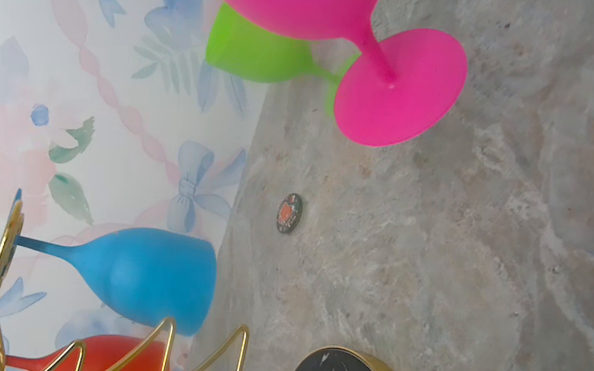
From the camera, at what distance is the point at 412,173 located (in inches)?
16.43

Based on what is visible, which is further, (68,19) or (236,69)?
(68,19)

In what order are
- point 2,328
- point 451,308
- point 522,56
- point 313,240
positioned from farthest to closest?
point 2,328
point 313,240
point 522,56
point 451,308

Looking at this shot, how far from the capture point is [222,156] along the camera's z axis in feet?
2.355

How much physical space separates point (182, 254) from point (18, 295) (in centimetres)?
41.4

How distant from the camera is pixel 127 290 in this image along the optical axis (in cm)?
31.0

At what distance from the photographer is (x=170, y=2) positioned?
659mm

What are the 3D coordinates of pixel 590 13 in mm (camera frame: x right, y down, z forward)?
(178, -101, 343)

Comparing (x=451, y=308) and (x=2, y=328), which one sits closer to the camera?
(x=451, y=308)

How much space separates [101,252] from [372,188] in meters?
0.266

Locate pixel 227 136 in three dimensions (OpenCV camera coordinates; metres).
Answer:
(-0.121, -0.076, 0.721)

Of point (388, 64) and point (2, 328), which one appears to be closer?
point (388, 64)

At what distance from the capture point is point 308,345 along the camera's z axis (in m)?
0.452

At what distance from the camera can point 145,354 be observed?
36.1cm

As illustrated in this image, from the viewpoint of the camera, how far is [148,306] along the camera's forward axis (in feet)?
1.041

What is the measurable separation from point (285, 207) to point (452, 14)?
25.2cm

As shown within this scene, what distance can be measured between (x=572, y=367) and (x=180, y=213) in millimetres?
535

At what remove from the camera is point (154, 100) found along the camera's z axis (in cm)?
65.6

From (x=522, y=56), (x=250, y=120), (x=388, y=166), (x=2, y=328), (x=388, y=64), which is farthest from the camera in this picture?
(x=250, y=120)

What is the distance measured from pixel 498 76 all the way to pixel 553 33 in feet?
0.126

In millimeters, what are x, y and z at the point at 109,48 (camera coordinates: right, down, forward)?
(-287, -198, 616)

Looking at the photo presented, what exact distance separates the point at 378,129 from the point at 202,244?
17.3cm

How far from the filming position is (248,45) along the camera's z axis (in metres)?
0.430
